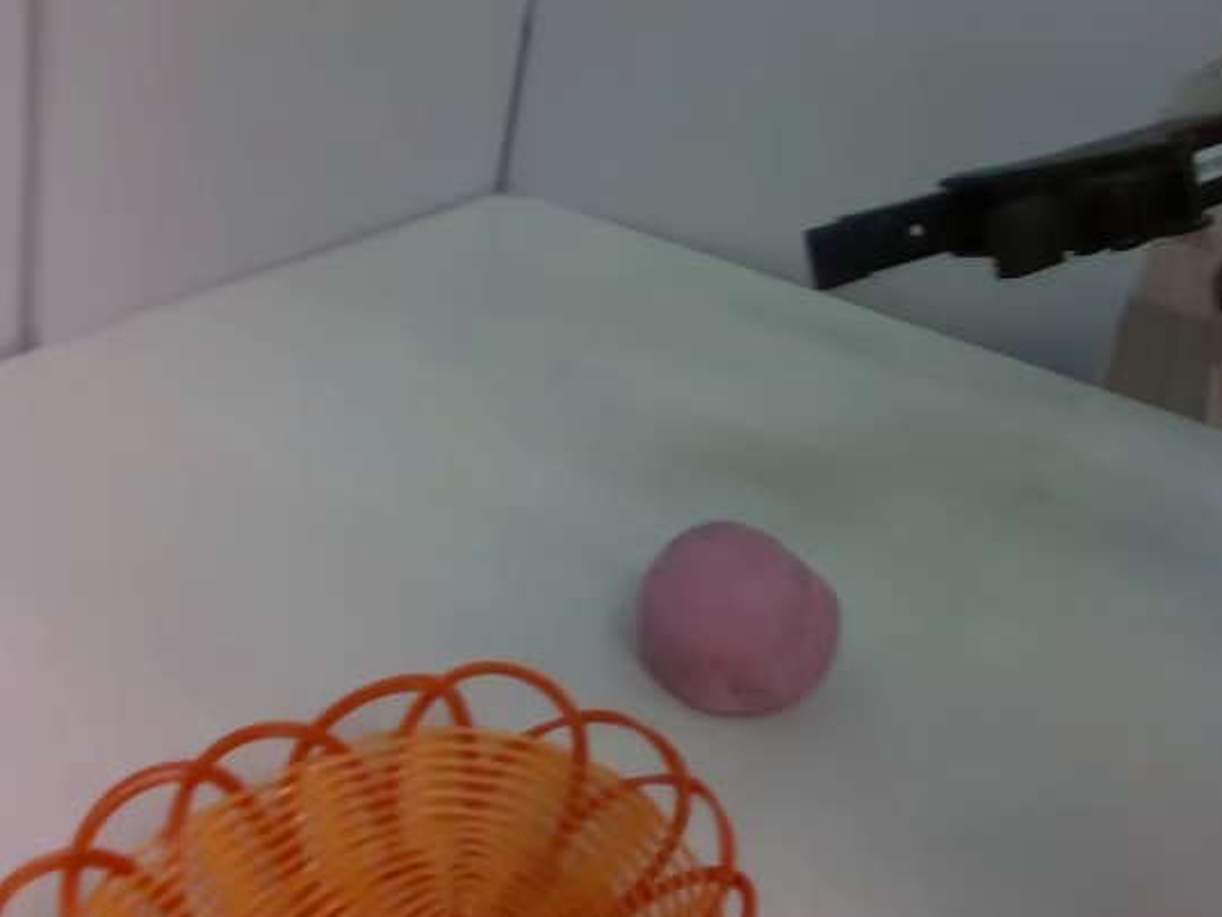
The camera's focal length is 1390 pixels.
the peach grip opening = 0.06 metres
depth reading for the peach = 0.40 metres
